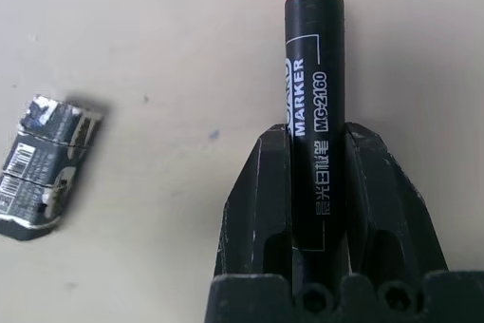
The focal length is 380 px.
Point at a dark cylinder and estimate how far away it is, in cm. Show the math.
Location: (315, 4)
Edges: (289, 133), (342, 132)
Span in the image = √((342 - 289)² + (133 - 132)²) = 53 px
Real span ≈ 1.6 cm
Depth = focal length × real span / span in the image = 380 × 1.6 / 53 = 11.5 cm
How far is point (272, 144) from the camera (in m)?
0.10
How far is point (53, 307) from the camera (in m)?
0.11
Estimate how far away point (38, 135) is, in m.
0.11
